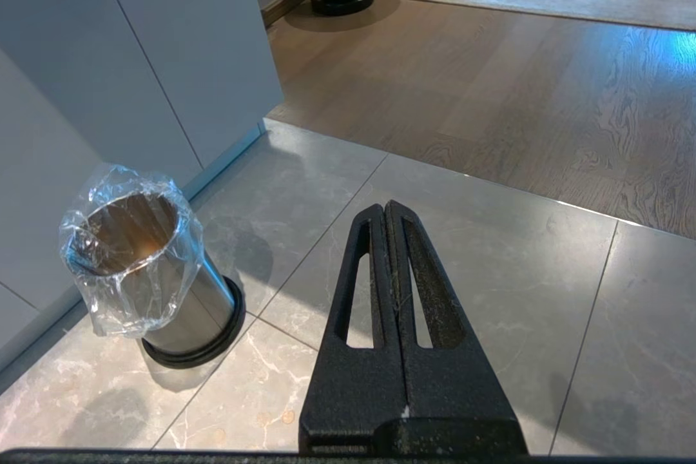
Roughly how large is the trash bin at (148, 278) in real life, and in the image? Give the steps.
Physical size: about 39.6 cm
Endpoints: (89, 180), (199, 364)
Size in pixels = sqrt((199 - 89)^2 + (364 - 180)^2) = 214 px
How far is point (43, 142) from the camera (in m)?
0.719
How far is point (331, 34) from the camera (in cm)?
161.4
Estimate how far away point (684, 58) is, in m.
1.260
